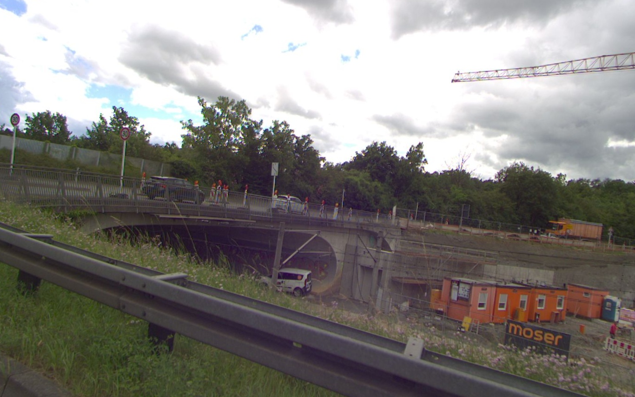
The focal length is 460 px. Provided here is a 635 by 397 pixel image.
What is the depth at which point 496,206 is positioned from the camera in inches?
2852

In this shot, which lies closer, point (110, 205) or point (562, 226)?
point (110, 205)

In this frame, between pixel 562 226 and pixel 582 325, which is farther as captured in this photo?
pixel 562 226

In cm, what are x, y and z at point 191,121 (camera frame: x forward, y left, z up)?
(4738, 1297, 763)

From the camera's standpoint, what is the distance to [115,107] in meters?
68.1

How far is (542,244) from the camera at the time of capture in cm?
5466

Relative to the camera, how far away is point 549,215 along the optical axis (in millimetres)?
73379

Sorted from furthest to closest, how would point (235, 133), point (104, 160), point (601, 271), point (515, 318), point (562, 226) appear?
point (562, 226) → point (601, 271) → point (235, 133) → point (104, 160) → point (515, 318)

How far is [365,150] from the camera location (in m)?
70.3

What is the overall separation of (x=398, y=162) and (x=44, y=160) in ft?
155

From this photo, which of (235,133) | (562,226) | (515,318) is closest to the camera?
(515,318)

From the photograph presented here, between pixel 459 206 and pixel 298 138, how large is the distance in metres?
27.9

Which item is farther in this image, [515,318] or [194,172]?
[194,172]

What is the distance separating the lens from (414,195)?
217 ft

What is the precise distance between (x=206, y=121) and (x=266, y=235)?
1511 cm

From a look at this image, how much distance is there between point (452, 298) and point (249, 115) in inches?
1158

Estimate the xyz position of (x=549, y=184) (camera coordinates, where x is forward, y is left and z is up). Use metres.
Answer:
(72.74, -37.16, 2.23)

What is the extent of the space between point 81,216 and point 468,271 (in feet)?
109

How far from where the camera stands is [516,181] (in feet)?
247

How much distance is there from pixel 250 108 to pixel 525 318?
33.3m

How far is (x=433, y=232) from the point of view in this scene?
1853 inches

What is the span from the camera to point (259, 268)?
39.6 m

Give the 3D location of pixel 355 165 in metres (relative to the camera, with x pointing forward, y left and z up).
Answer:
(68.75, -5.69, 4.75)
